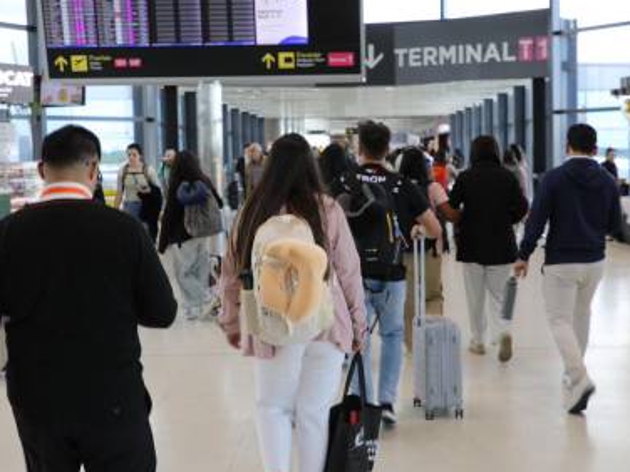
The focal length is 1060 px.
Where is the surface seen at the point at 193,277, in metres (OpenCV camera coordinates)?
(-1.04, 0.35, 9.18)

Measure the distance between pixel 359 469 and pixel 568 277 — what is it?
86.2 inches

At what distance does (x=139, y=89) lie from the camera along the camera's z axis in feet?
83.2

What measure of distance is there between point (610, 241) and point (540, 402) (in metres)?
11.8

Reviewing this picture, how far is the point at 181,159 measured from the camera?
850 centimetres

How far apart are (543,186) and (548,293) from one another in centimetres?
57

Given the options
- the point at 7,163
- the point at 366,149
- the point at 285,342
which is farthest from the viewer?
the point at 7,163

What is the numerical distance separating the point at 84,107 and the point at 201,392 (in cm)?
1918

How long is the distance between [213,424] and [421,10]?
68.5ft

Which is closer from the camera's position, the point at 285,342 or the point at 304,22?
the point at 285,342

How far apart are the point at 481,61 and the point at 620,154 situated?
25.2 feet

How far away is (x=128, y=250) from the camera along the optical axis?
2563mm

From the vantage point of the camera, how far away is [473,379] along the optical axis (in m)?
6.48

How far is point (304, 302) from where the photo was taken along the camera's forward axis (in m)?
3.45

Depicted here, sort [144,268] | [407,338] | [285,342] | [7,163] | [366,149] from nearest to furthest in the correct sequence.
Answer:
[144,268], [285,342], [366,149], [407,338], [7,163]

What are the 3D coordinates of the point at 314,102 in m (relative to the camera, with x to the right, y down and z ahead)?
(-0.02, -3.83, 30.68)

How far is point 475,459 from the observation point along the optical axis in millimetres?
4692

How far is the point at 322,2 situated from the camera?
7871 millimetres

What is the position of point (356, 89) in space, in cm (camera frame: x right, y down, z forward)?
(98, -347, 2525)

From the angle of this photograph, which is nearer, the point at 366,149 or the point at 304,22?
the point at 366,149

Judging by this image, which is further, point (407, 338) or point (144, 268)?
point (407, 338)

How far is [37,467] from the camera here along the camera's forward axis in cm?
265

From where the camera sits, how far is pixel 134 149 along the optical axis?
10.5 metres
